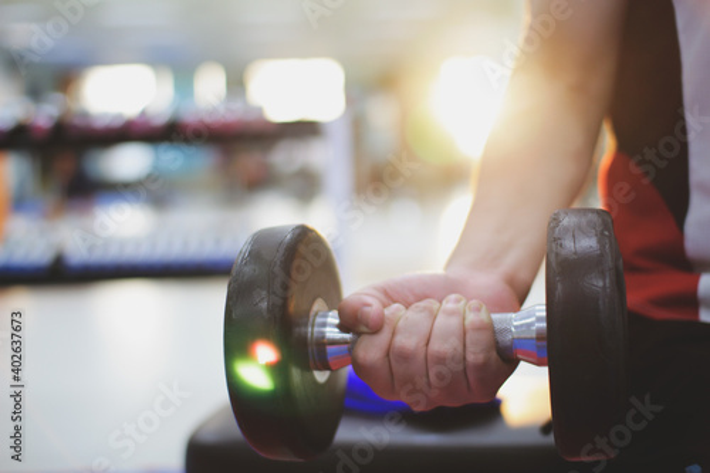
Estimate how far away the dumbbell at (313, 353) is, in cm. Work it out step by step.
Opposite edges: (223, 333), (626, 333)
Real size ≈ 24.7 cm
Apparent size = 626 − 223 = 403 px
Focal length ≈ 1720 px
Distance = focal length × real size / apparent size = 1720 × 24.7 / 403 = 105.4 cm
